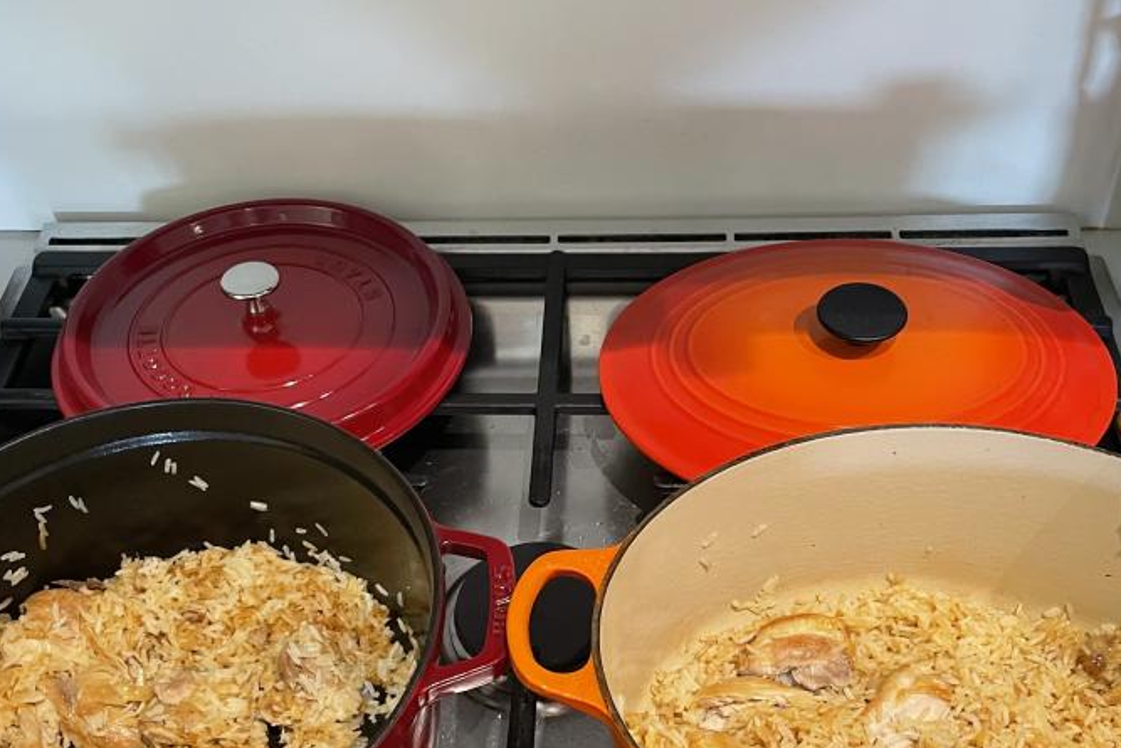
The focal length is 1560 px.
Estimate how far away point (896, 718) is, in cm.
88.4
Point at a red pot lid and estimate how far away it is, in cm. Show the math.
Pixel: (847, 350)
Edges: (600, 360), (1099, 345)
Apparent size = √((1099 - 600)² + (360 - 345)²) = 499 px
Real size ≈ 32.0 cm
Depth = focal length · real size / apparent size = 1560 · 32.0 / 499 = 100.0 cm
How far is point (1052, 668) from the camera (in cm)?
91.9
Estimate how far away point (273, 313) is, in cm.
105.0
